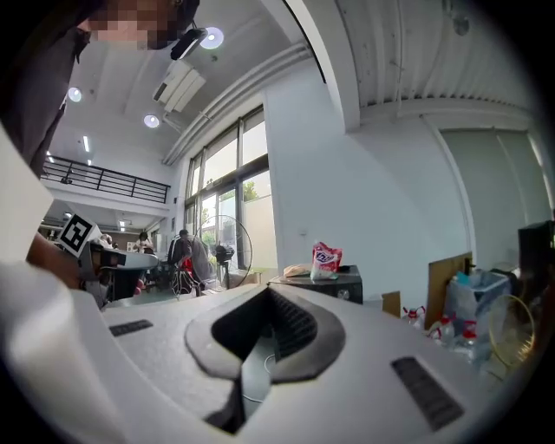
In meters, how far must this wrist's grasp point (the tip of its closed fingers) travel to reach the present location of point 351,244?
1.435

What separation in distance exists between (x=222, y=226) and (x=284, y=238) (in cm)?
171.8

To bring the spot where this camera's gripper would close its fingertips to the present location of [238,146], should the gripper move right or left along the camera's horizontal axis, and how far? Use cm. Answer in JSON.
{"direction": "left", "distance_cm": 74.5}

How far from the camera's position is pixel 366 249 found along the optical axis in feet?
3.785

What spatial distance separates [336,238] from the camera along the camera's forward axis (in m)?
1.330

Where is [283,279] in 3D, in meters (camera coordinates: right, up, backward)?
(0.089, -0.421, -0.901)

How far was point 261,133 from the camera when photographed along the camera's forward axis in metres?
2.576

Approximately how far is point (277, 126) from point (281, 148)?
531mm

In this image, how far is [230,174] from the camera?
276.3 cm

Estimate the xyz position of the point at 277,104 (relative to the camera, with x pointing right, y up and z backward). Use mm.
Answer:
(135, 2241, -2006)

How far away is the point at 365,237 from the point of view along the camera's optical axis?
1.172 m

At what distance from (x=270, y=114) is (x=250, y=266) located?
2.818 m

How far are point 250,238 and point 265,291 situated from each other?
2.349 metres

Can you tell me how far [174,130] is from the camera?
3.584 meters

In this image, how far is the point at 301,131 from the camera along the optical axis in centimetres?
169.0

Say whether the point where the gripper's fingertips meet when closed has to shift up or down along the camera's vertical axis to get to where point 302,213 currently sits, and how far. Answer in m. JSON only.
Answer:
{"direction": "up", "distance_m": 0.150}

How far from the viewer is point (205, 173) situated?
143.23 inches

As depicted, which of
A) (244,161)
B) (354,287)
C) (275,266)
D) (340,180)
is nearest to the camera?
(354,287)

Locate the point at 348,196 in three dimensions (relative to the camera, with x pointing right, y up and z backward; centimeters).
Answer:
(85.0, 27.8, -130.4)

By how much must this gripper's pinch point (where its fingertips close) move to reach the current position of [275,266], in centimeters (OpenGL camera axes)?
(7.8, -67.4, -194.0)

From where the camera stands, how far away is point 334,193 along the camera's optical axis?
138.9 cm

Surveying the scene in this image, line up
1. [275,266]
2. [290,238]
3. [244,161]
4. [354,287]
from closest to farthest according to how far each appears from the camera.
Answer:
[354,287] → [290,238] → [275,266] → [244,161]

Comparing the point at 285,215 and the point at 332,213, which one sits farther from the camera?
the point at 285,215

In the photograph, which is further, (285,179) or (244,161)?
(244,161)

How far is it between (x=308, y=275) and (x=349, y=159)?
136.6 centimetres

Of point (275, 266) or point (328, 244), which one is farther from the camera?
point (275, 266)

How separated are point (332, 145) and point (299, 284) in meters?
1.640
